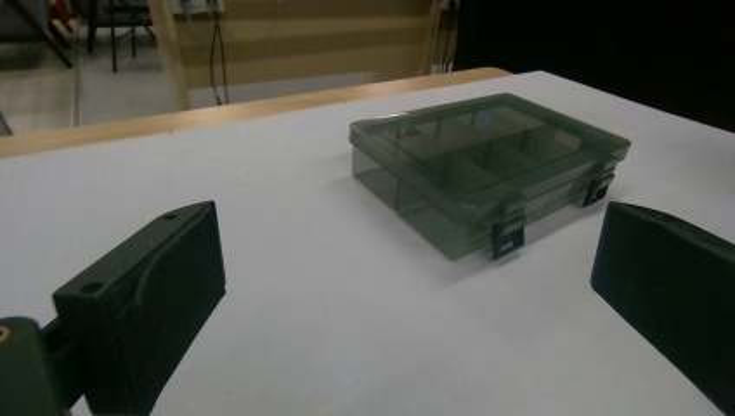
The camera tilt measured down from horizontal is 36°.
